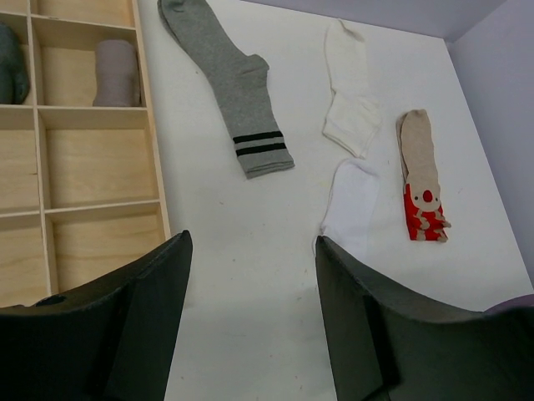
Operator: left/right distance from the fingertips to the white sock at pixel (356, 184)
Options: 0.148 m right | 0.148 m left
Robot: 0.148 m right
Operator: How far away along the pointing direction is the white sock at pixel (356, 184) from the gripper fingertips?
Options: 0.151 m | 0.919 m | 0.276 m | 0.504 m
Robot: 0.276 m
